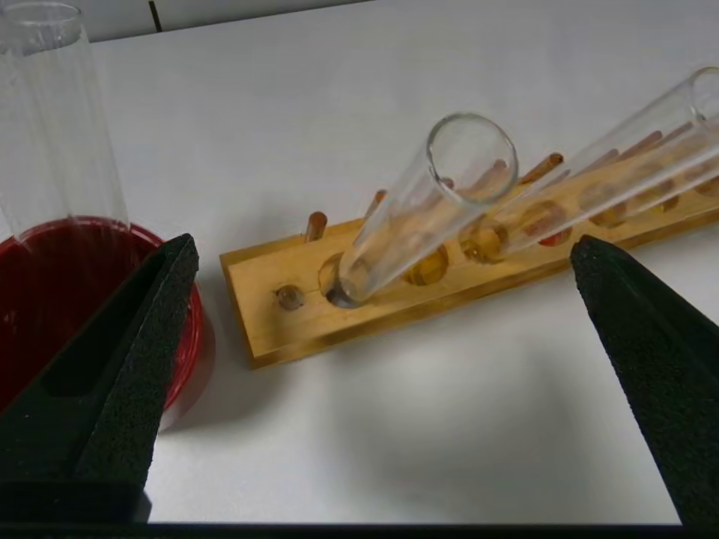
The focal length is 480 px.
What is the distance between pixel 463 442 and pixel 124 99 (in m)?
0.277

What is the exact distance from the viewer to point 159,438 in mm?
235

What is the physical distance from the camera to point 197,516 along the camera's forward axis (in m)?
0.228

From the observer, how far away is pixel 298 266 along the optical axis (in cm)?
17.9

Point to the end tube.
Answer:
[439,186]

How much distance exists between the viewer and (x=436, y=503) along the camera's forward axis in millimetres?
249

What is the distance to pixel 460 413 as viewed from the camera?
26.4 cm

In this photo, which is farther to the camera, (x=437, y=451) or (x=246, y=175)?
(x=246, y=175)

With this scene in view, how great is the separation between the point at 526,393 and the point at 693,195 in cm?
13.0

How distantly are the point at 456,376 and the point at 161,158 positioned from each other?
21.0cm

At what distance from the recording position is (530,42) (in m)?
0.349

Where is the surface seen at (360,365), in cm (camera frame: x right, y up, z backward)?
(0.0, -5.2, -26.2)

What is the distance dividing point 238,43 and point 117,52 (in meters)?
0.074

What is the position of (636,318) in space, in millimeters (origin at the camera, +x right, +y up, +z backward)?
(55, -10, -98)

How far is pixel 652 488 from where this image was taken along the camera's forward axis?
10.63 inches

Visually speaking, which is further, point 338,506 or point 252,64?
point 252,64

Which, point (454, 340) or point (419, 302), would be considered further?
point (454, 340)

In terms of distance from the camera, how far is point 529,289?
0.292 m
